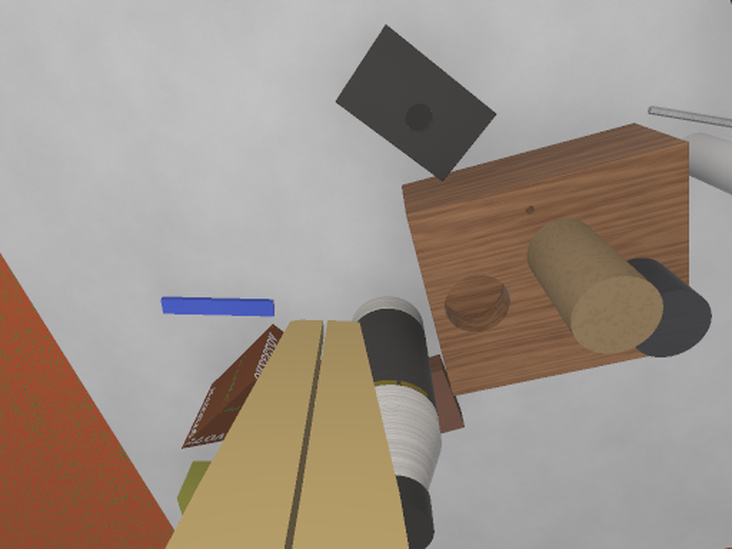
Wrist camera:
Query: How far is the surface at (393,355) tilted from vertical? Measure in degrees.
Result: 0°
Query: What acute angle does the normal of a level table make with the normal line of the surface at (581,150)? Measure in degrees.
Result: 90°
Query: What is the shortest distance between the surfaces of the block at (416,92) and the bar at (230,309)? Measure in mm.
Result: 121 mm
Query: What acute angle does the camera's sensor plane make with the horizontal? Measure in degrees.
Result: 26°
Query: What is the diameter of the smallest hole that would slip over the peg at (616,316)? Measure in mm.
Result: 32 mm
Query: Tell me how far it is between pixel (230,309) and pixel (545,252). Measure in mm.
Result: 186 mm
